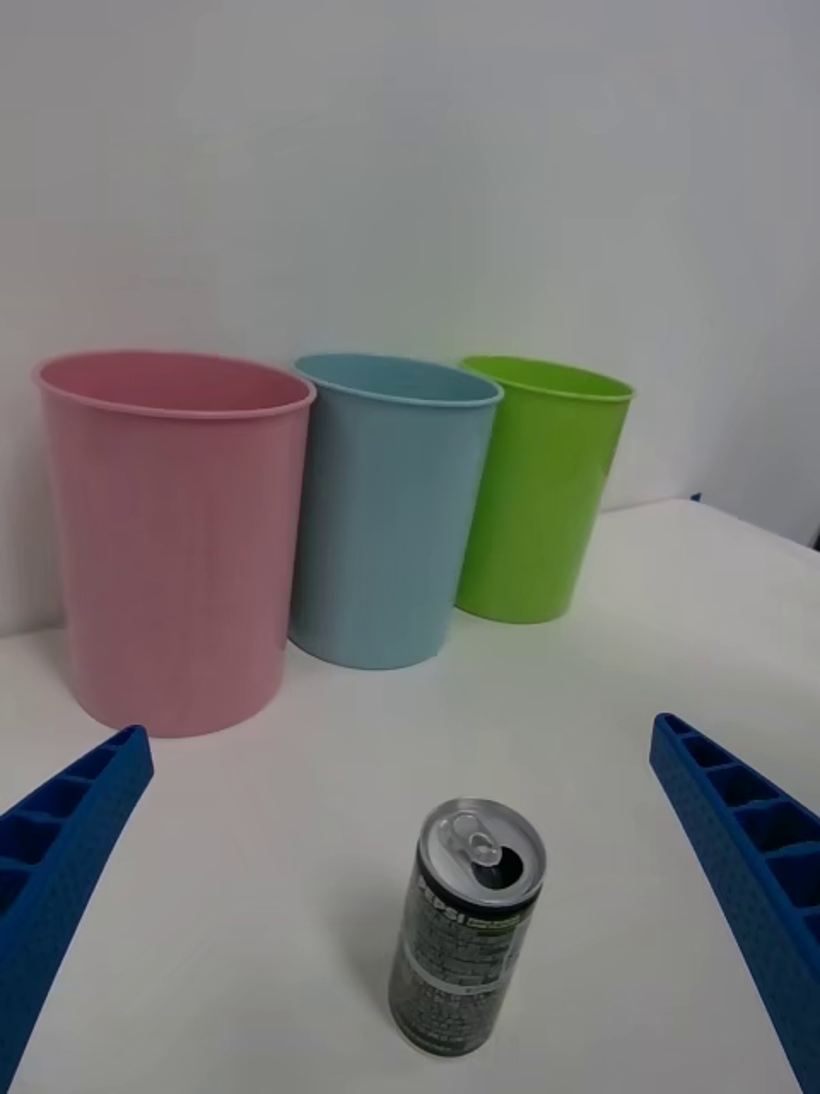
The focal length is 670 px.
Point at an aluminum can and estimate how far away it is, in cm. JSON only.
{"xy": [465, 932], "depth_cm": 25.7}
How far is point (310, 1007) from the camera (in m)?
0.30
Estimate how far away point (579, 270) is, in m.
0.71
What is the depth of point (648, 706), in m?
0.56
